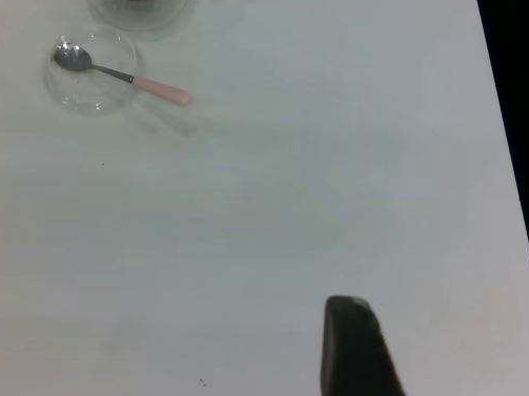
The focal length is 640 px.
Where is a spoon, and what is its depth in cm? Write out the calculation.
Location: (69, 56)
Edges: (55, 50), (183, 104)
Apparent size = √((183 − 55)² + (104 − 50)²) = 139 px
Real size ≈ 12.2 cm
Distance from the camera = focal length × real size / apparent size = 640 × 12.2 / 139 = 56.2 cm
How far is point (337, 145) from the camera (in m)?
0.528
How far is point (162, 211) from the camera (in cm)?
49.2
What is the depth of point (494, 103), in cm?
55.5
